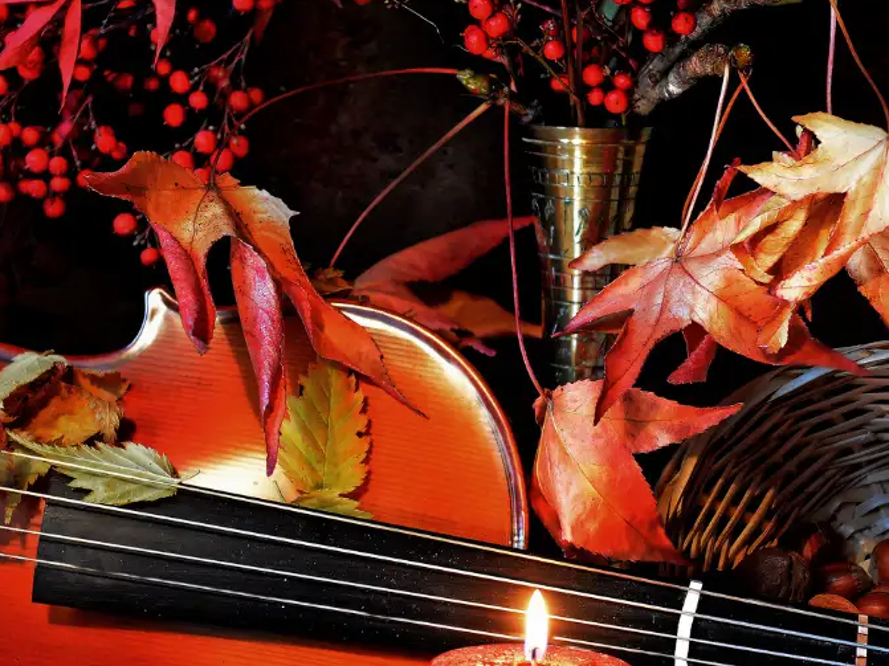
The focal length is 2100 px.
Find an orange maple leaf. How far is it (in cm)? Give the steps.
Pixel: (251, 272)
Endpoints: (133, 158), (402, 400)
Apparent span = sqrt((402 - 133)^2 + (400 - 158)^2) = 362 px
Physical span ≈ 9.1 cm
Depth = focal length * physical span / apparent span = 2100 * 9.1 / 362 = 52.8 cm
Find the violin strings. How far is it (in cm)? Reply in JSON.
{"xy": [337, 519], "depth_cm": 51.7}
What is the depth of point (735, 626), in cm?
48.6
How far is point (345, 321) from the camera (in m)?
0.531
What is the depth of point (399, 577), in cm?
50.8
